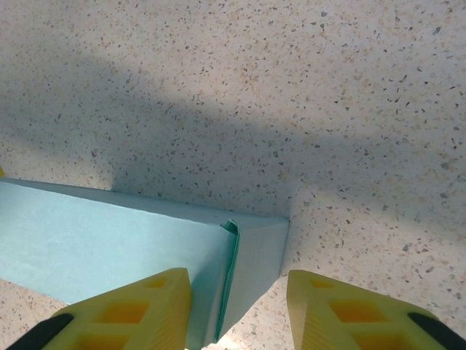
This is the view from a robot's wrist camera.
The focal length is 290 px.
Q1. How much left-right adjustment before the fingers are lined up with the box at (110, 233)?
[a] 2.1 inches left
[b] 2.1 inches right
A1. [a]

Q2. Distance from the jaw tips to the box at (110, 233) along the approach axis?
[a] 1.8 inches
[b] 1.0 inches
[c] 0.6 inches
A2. [b]

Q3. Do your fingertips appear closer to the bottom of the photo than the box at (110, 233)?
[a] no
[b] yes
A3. [b]

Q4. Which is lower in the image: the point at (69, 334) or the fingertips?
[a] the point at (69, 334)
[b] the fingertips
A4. [a]

